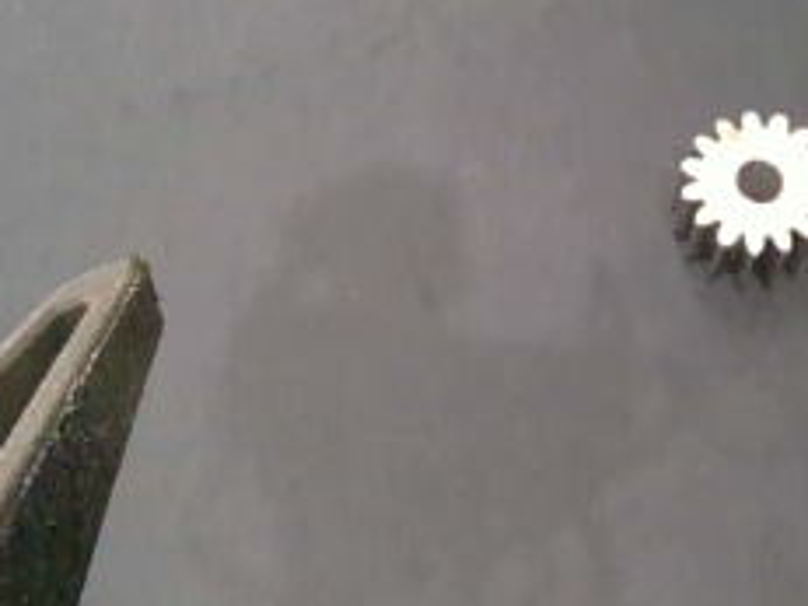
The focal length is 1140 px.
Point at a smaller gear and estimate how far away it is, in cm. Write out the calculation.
Pixel: (757, 190)
Endpoints: (712, 267), (792, 127)
Size in the image = sqrt((792 - 712)^2 + (267 - 127)^2) = 161 px
Actual size: about 5.3 cm
Depth = focal length * actual size / size in the image = 1140 * 5.3 / 161 = 37.5 cm
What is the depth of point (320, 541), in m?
0.368
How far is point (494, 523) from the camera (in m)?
0.369
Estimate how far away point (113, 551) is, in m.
0.367
